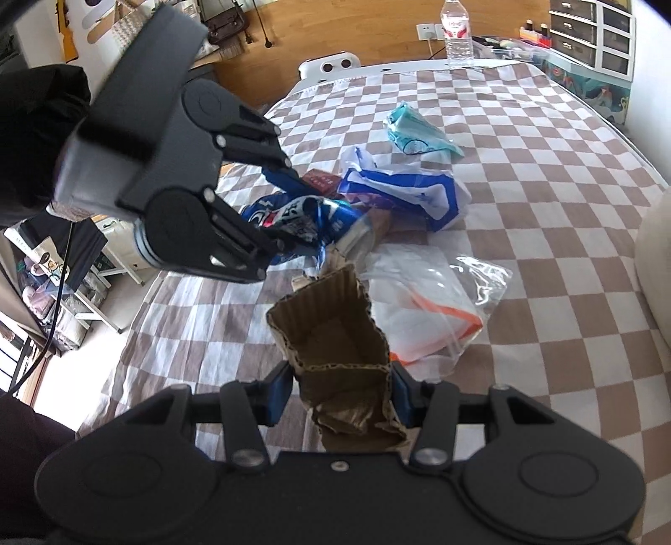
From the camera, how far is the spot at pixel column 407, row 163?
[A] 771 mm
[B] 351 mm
B
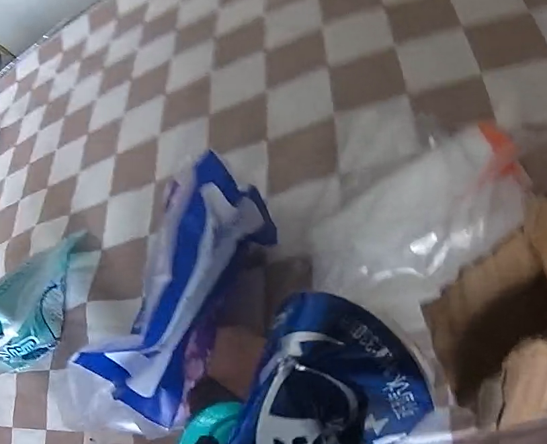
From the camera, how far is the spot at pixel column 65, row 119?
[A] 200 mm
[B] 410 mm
B
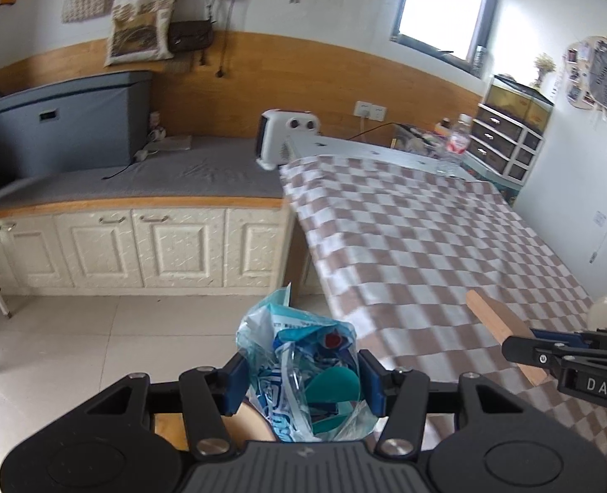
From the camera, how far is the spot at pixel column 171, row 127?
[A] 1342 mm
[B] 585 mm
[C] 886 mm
A
